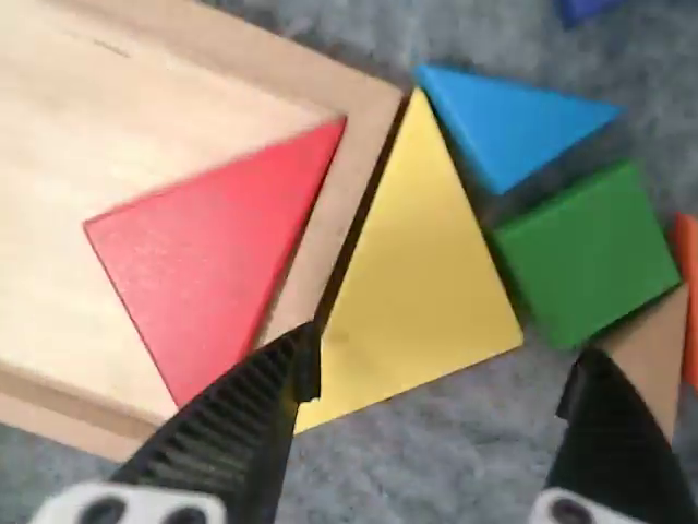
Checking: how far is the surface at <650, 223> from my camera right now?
The camera is 120 mm from the surface at <650, 223>.
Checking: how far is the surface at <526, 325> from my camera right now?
The camera is 135 mm from the surface at <526, 325>.
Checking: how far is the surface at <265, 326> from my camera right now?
The camera is 132 mm from the surface at <265, 326>.
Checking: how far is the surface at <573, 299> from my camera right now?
The camera is 123 mm from the surface at <573, 299>.
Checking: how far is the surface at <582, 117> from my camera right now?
The camera is 111 mm from the surface at <582, 117>.
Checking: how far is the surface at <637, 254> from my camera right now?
The camera is 121 mm from the surface at <637, 254>.
